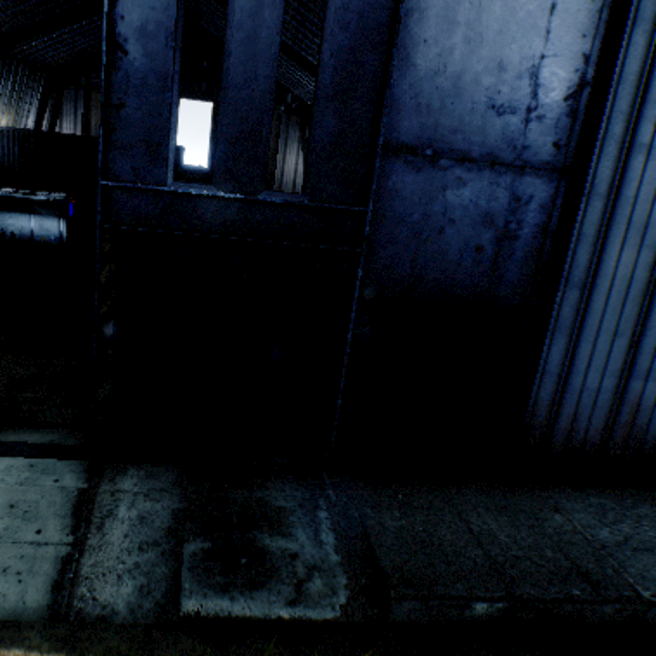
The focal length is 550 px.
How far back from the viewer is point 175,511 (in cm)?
916

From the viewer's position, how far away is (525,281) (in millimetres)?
10977

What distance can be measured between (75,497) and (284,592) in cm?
377

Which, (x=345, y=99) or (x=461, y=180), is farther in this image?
(x=461, y=180)

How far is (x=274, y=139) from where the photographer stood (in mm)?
53132

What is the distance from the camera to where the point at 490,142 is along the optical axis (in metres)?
10.0

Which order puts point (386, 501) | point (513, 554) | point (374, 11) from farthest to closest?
point (386, 501)
point (513, 554)
point (374, 11)

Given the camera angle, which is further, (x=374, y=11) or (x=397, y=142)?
(x=397, y=142)

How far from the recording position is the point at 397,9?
8881mm

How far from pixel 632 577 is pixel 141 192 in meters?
10.0

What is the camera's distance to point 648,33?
1005 cm

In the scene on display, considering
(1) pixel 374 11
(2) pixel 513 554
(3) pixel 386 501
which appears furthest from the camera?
(3) pixel 386 501

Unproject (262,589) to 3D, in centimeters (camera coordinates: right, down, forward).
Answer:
(-103, 386, 829)

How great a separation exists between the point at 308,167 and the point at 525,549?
7.30m

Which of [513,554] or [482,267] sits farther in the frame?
[482,267]

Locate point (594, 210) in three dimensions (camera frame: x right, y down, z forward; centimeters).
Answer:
(480, -219, 1084)

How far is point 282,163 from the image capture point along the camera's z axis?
179ft

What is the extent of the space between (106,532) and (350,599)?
12.8 feet

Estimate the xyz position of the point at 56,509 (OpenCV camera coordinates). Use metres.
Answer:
(-4.47, 2.96, 8.65)

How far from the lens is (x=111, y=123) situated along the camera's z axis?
8.44 m

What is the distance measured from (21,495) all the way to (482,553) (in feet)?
24.9

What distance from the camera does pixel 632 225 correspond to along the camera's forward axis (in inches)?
437

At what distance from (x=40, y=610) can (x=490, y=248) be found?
9372 mm
